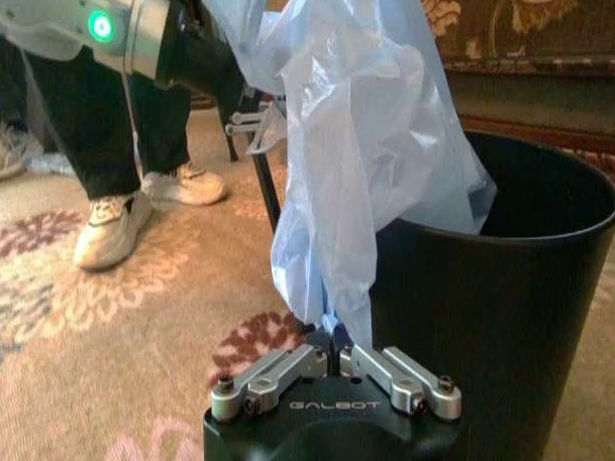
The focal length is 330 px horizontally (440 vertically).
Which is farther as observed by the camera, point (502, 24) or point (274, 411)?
point (502, 24)

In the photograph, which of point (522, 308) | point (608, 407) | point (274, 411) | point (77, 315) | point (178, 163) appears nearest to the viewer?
point (274, 411)

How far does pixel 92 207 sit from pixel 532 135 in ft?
3.270

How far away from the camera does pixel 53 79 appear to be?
0.627 meters

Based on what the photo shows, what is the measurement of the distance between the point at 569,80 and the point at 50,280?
107.7 cm

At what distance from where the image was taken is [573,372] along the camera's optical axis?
0.450 m

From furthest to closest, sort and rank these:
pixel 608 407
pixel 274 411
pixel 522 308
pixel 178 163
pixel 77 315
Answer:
pixel 178 163 → pixel 77 315 → pixel 608 407 → pixel 522 308 → pixel 274 411

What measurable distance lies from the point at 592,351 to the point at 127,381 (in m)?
0.667

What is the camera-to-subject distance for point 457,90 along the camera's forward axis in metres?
0.806

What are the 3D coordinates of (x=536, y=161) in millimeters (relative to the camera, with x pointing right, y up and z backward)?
(214, 48, -305)

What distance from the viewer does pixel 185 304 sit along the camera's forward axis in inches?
23.03

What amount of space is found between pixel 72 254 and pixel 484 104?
0.991 meters

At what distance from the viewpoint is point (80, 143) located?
68.6 centimetres

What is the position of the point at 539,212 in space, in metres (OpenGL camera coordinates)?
(0.217, 0.013, -0.304)

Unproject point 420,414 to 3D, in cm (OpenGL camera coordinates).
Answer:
(4.2, -5.1, -12.0)

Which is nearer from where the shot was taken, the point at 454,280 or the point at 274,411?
the point at 274,411

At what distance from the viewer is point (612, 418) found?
15.66 inches

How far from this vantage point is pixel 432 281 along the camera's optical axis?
0.668 feet

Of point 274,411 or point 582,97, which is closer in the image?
point 274,411

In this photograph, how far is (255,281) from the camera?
63.5 cm

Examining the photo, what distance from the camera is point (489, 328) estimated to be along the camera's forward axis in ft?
0.649

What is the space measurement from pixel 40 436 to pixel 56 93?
1.601ft

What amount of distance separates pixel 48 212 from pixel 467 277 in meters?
1.086
